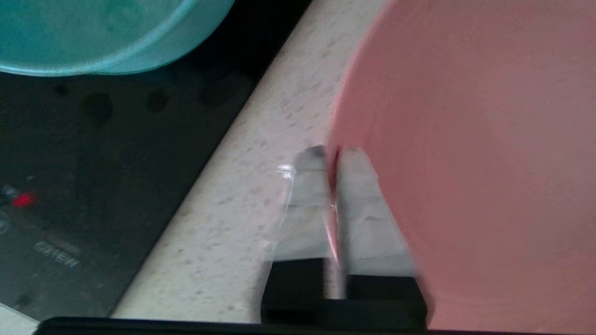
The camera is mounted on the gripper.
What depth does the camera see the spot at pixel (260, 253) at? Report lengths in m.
0.173 meters
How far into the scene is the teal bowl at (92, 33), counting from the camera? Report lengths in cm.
13.8 centimeters
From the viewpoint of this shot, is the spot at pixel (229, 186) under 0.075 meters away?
no
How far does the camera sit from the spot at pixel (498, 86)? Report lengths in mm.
168 millimeters
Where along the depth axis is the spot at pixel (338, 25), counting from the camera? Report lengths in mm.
161 millimeters
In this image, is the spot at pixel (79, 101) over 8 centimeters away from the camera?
yes
